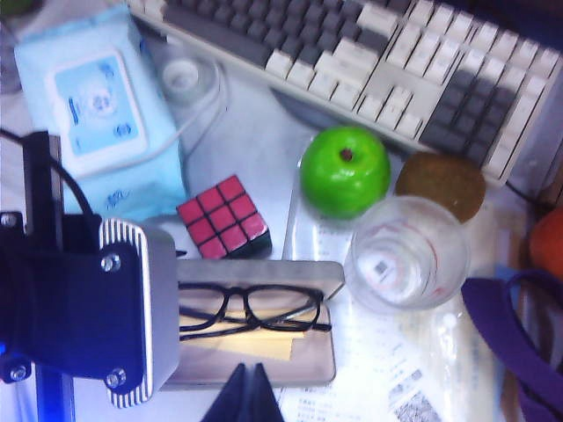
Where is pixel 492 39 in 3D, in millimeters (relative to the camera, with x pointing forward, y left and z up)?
(363, -186, 154)

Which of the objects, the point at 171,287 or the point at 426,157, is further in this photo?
the point at 426,157

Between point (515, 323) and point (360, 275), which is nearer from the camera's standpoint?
point (515, 323)

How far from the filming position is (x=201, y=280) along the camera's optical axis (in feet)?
0.889

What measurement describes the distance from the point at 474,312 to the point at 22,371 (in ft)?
0.969

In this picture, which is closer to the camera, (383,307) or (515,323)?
(515,323)

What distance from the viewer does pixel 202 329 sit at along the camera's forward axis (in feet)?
1.055

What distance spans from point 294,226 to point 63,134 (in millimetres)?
225

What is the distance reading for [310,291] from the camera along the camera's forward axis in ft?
1.014

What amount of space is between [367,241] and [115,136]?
246 mm

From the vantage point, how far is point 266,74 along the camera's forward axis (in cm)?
38.9

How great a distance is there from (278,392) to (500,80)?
1.098 feet

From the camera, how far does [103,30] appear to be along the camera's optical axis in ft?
1.270

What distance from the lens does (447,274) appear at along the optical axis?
1.106 feet

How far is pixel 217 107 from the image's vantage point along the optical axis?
0.415 metres

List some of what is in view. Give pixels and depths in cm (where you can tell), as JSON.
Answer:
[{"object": "green apple", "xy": [345, 171], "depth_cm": 31.9}, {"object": "case", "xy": [308, 362], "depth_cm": 34.0}, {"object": "red-faced cube", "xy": [224, 215], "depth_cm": 32.4}, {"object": "clear cup", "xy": [405, 255]}, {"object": "keyboard", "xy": [369, 53], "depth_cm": 37.6}]

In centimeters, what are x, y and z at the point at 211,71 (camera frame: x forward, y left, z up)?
(42.2, 7.9, 14.5)

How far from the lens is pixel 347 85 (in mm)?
374
